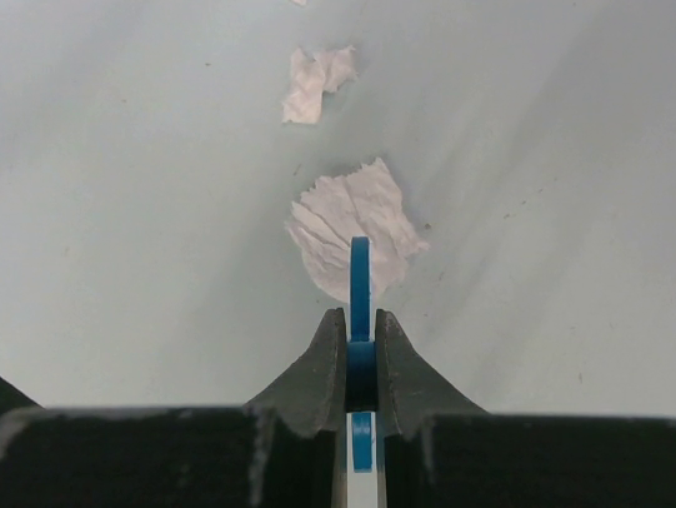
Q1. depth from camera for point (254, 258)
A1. 35cm

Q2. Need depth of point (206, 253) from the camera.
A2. 36cm

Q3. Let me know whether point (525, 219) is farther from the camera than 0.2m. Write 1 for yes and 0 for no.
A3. 1

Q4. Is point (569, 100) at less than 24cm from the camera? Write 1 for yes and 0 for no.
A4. 0

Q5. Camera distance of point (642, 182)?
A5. 33cm

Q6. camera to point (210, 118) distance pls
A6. 38cm

